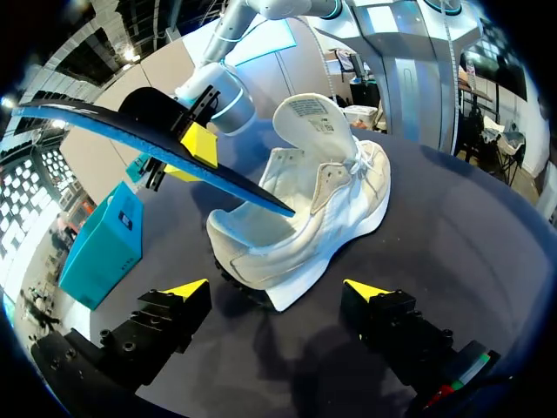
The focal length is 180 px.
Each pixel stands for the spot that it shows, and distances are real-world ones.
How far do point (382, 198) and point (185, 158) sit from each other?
0.726 feet

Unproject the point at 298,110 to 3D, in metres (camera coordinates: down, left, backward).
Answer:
(-0.098, -0.021, -0.155)

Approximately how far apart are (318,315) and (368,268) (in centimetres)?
7.8

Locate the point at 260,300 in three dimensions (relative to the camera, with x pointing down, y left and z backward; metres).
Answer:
(0.102, 0.019, -0.199)

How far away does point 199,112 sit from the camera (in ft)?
0.55

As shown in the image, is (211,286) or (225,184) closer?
(225,184)

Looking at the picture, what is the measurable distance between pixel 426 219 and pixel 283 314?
0.748ft

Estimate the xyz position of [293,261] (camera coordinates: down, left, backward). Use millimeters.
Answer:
(43, -15, -158)

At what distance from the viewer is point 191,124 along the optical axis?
4.91 inches

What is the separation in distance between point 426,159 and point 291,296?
355 mm

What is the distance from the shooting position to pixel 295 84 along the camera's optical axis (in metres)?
2.02

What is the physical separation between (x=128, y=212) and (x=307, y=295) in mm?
540

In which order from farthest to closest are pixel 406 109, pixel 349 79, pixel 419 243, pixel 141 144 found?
pixel 349 79 → pixel 406 109 → pixel 419 243 → pixel 141 144

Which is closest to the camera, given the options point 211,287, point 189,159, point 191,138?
point 189,159

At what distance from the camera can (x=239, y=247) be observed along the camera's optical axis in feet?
0.46

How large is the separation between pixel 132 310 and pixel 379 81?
105.7 cm

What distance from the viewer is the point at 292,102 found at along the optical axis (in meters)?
0.15

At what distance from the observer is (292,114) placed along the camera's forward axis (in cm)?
16.0

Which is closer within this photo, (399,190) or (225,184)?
(225,184)

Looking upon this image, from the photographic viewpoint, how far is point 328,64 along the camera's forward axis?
2.19 meters

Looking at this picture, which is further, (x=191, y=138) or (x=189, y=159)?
(x=191, y=138)

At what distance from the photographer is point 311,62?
1897mm

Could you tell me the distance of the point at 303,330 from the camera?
166 millimetres
